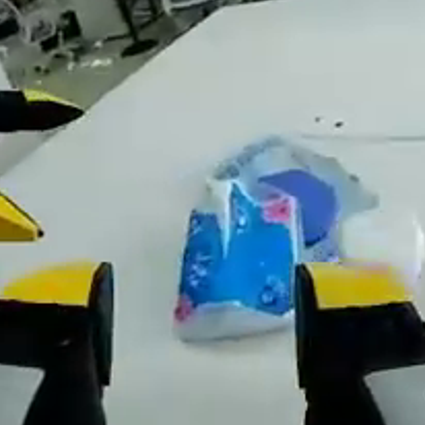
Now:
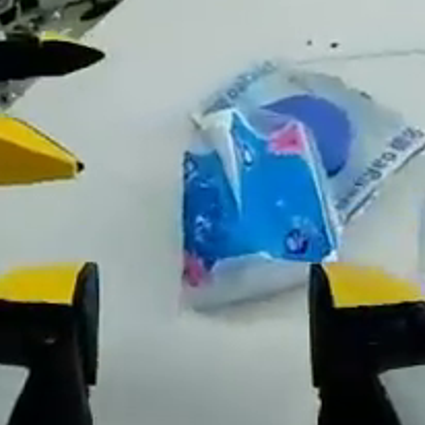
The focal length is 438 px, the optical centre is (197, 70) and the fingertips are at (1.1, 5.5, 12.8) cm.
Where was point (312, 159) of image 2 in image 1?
[295, 230]
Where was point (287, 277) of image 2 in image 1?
[260, 323]
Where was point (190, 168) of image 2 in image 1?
[195, 224]
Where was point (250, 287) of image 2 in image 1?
[228, 328]
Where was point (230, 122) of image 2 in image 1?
[229, 191]
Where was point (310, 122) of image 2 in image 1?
[299, 197]
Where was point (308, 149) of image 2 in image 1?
[293, 220]
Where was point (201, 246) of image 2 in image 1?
[193, 290]
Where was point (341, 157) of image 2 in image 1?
[322, 229]
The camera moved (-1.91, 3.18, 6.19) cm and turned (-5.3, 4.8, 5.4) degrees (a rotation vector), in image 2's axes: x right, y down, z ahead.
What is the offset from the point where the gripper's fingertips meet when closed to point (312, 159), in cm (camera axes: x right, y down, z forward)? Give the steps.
In image 1: (295, 230)
Lens distortion: too large to triangulate
Estimated depth ≈ 30.8 cm
Right of the camera ≈ 8.4 cm
Down from the camera ≈ 6.5 cm
Offset = (right, down, depth) − fingertips = (8.4, 6.5, 30.8) − (1.1, 5.5, 12.8) = (7.3, 1.0, 18.0) cm
If I closed now, would that point be between the fingertips? no
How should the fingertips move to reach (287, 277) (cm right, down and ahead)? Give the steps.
In image 1: (260, 323)
Lens distortion: significant, but it mostly cancels in the depth
Corrected for the turn = (260, 323) rotated by (5.3, -4.8, -5.4) degrees = (241, 265)
Parallax in x = 241 − 287 = -46 px
Pixels from centre = 241 − 197 = 44 px
Depth = (focal length × move right − pixels from centre × move ahead) ÷ parallax = (438 × (-1.91) − 44 × 6.19) ÷ (-46) = (-836.58 − 272.36) ÷ (-46) = -1108.94 ÷ (-46) = 24.1 cm
Right of the camera ≈ 5.5 cm
Down from the camera ≈ 12.6 cm
Offset = (right, down, depth) − fingertips = (5.5, 12.6, 24.1) − (1.1, 5.5, 12.8) = (4.4, 7.1, 11.3) cm
If I closed now, would that point be between the fingertips? no
